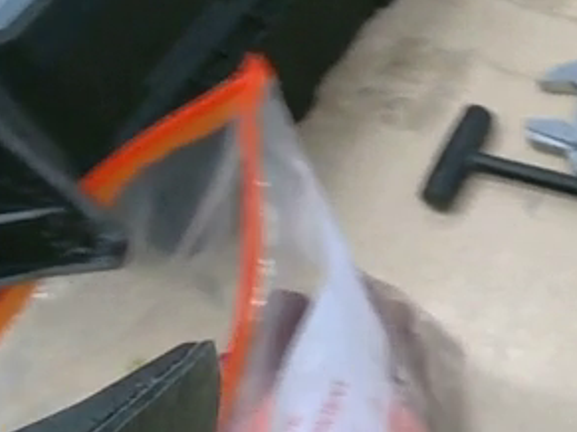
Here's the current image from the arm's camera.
Operator: What's the distance to pixel (490, 266) from the camera position?
Robot: Approx. 50.0 cm
Operator: For this image, is pixel (363, 52) less than 33 cm away from the camera?
Robot: No
Operator: Give the depth of pixel (459, 417) relative to the camera.
Robot: Approx. 46.0 cm
